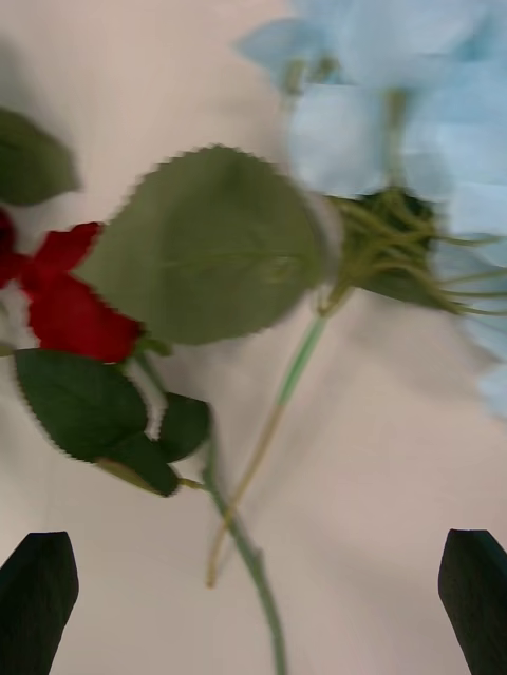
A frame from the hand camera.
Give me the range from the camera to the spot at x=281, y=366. 204 millimetres.
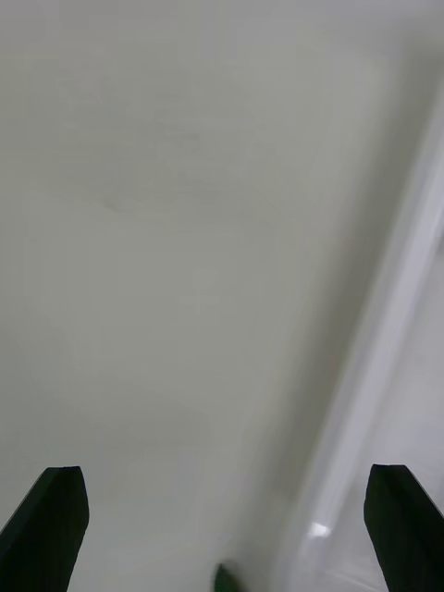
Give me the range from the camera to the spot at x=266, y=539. 223 millimetres.
